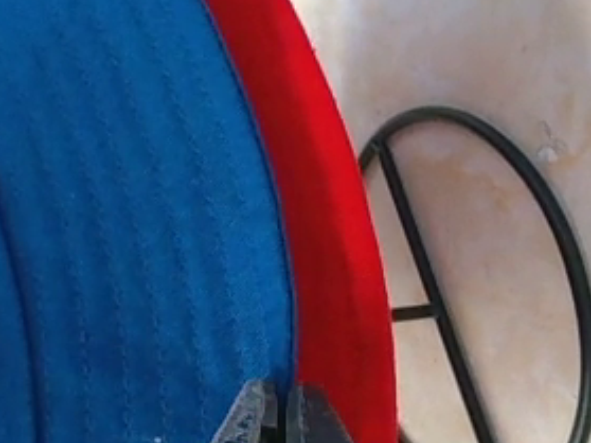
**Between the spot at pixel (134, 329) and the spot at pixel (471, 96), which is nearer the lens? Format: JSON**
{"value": "spot at pixel (134, 329)"}

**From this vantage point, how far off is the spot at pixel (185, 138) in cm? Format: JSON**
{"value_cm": 15.8}

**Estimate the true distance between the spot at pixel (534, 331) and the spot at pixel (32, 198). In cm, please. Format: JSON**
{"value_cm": 15.6}

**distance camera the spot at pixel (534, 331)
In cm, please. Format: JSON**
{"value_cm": 25.3}

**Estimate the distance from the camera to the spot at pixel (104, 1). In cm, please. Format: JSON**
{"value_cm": 17.3}

